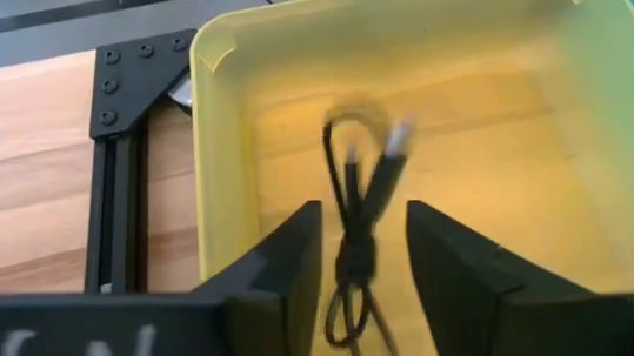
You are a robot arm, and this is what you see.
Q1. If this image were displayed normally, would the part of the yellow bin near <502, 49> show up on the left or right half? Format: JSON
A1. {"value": "right"}

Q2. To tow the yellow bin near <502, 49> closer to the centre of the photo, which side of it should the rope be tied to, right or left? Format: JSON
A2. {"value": "left"}

